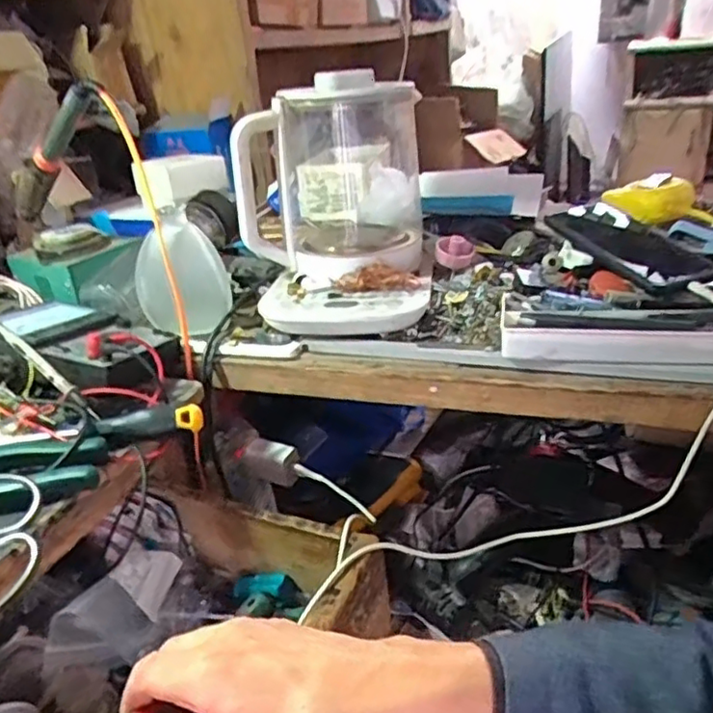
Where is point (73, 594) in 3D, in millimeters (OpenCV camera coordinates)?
(-252, 212, 580)

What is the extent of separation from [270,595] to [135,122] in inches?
30.60

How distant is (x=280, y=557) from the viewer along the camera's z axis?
568mm

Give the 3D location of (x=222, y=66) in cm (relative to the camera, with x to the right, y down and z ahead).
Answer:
(-21.7, -46.7, 104.9)

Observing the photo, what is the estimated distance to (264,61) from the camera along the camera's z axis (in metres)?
1.160

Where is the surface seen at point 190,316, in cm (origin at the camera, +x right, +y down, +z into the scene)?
(-17.1, -4.1, 66.8)

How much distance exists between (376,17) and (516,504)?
3.719 ft

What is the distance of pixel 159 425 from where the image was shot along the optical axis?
20.48 inches

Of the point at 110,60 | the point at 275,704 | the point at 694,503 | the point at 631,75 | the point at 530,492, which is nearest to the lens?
the point at 275,704

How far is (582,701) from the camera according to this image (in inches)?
12.88

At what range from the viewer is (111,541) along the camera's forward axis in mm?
613

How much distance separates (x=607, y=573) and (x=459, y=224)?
1.464 feet

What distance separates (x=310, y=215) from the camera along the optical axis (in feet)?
2.619

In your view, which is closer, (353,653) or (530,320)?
(353,653)

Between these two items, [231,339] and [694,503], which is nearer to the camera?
[231,339]

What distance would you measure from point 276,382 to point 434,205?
0.920 ft

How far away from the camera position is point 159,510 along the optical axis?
59.3 cm

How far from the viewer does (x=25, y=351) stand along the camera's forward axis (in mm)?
562

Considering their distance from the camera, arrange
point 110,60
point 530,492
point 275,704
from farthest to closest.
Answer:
point 110,60 → point 530,492 → point 275,704

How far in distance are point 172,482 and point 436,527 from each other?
414mm

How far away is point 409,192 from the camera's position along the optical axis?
2.383ft

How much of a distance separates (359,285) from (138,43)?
734 mm

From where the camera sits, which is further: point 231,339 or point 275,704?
point 231,339
